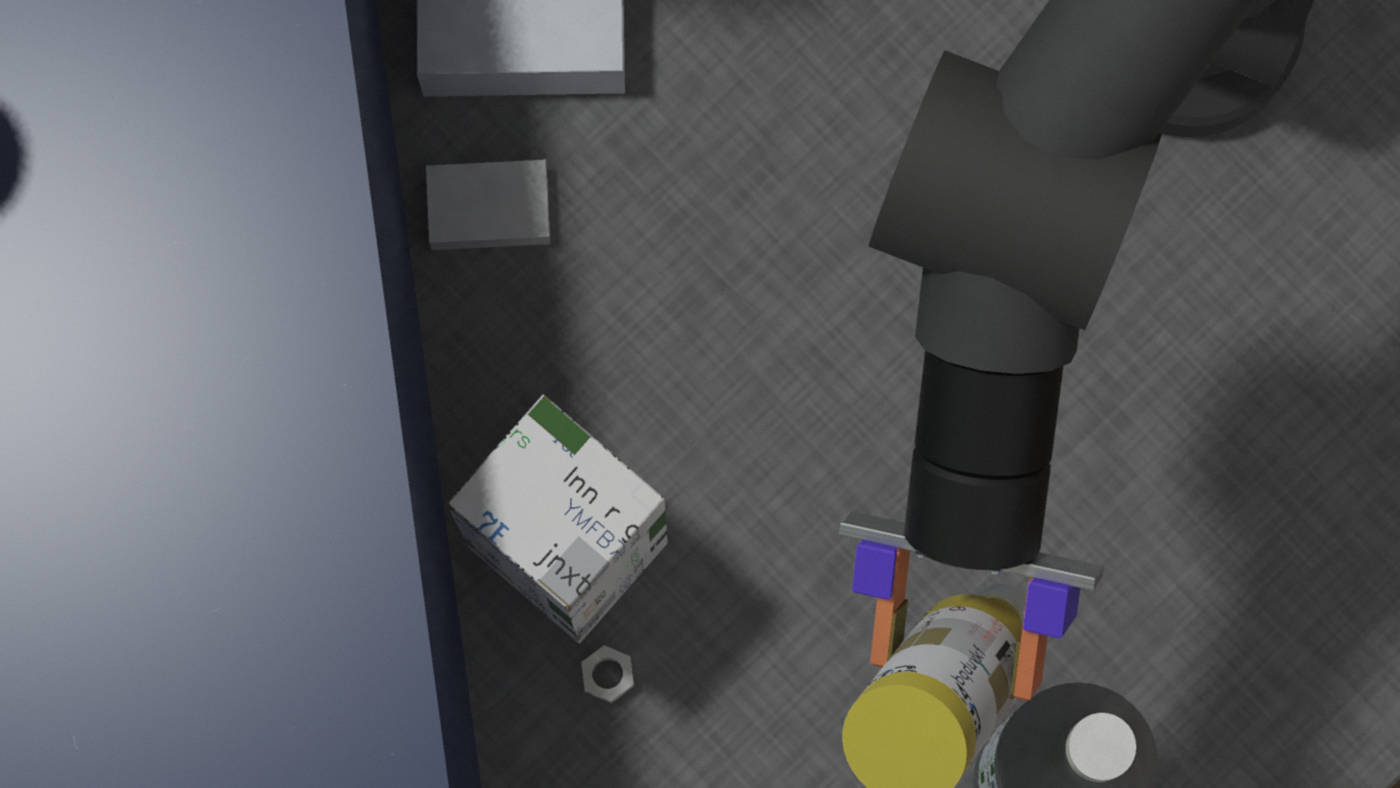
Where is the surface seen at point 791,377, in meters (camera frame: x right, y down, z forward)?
(0.049, -0.009, 2.126)

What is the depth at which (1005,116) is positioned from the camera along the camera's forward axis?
65.49 inches

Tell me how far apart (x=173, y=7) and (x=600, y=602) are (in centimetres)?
39.5

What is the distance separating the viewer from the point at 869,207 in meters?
2.140

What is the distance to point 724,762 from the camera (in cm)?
209.5

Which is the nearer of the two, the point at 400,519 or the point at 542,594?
the point at 400,519

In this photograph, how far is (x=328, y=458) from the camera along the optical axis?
1.806 meters

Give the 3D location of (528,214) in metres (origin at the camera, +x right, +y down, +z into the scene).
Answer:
(-0.091, -0.095, 2.118)

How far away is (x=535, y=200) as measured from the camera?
2.119 metres

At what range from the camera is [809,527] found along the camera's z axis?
2.114 metres

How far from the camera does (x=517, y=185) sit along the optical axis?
83.46 inches

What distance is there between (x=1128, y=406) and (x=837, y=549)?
0.567ft

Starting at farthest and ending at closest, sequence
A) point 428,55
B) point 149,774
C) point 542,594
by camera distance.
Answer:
1. point 428,55
2. point 542,594
3. point 149,774

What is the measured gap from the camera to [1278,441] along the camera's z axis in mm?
2120

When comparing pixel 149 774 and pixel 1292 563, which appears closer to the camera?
pixel 149 774

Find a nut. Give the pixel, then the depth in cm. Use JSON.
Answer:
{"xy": [597, 659], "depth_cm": 208.9}

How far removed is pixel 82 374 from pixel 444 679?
0.734ft

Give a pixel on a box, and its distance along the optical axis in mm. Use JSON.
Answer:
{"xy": [561, 518], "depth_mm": 1923}

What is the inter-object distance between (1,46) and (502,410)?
398mm
